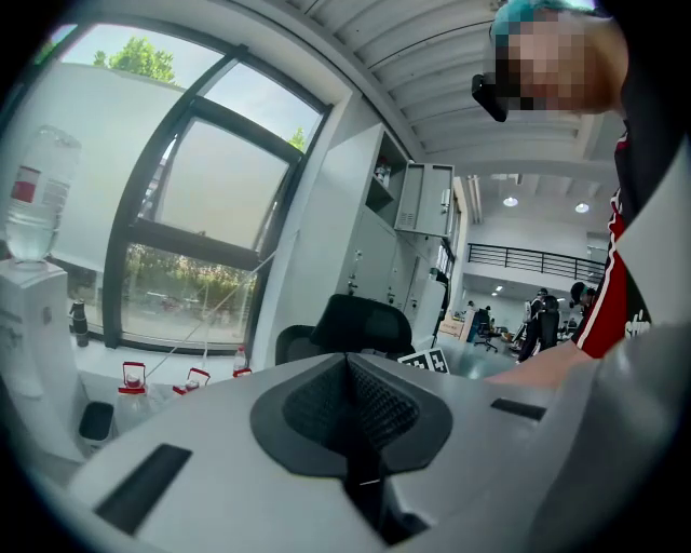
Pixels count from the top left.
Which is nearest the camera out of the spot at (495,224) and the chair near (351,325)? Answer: Between the spot at (495,224) and the chair near (351,325), the one that comes first in depth is the chair near (351,325).
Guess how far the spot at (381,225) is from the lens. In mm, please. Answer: The range from the camera to the spot at (381,225) is 702 millimetres.
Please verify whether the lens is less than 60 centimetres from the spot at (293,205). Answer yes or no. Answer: no
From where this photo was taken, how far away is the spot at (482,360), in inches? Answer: From where the picture was taken, the spot at (482,360) is about 105.3 inches away.
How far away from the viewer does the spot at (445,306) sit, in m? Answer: The spot at (445,306) has a depth from the camera of 2.790 metres.
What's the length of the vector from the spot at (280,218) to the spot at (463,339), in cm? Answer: In the real scene, the spot at (280,218) and the spot at (463,339) are separated by 551.4 centimetres, point to point.
